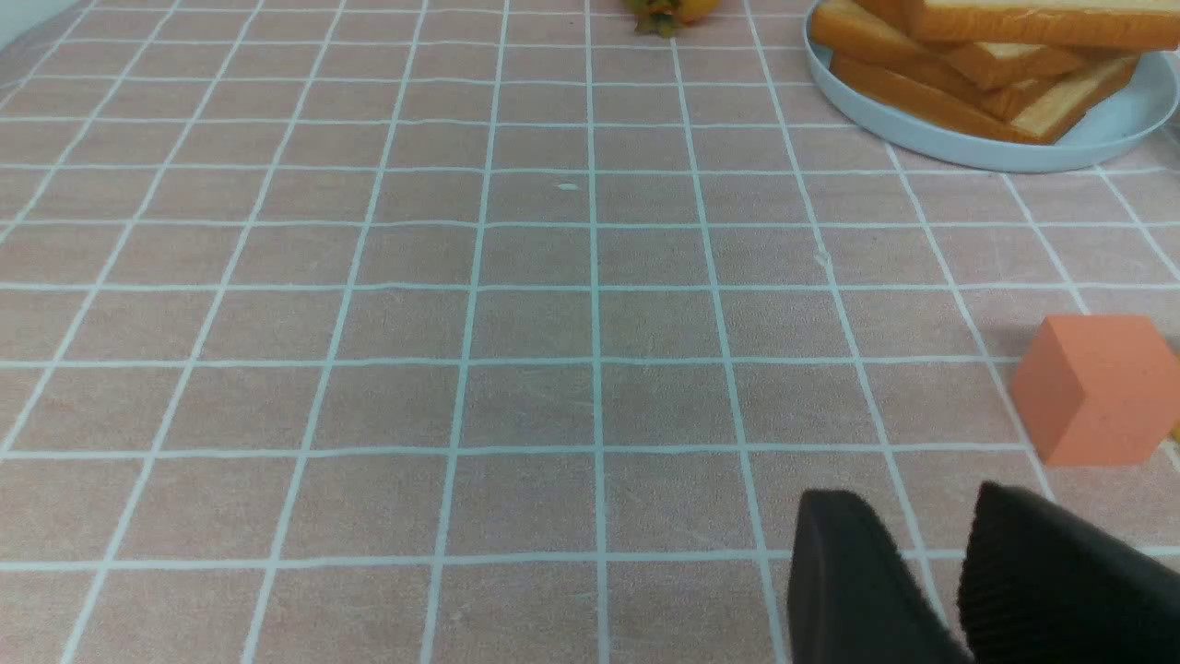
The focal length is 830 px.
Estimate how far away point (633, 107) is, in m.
0.497
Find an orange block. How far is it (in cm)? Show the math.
Location: (1097, 387)
Endpoints: (1094, 314), (1094, 466)
Span in the image = 466 − 314 = 152 px
Actual span ≈ 5.2 cm
Depth = focal length × actual span ÷ span in the image = 830 × 5.2 ÷ 152 = 28.4 cm
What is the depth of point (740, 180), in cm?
44.7
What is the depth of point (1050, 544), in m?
0.100
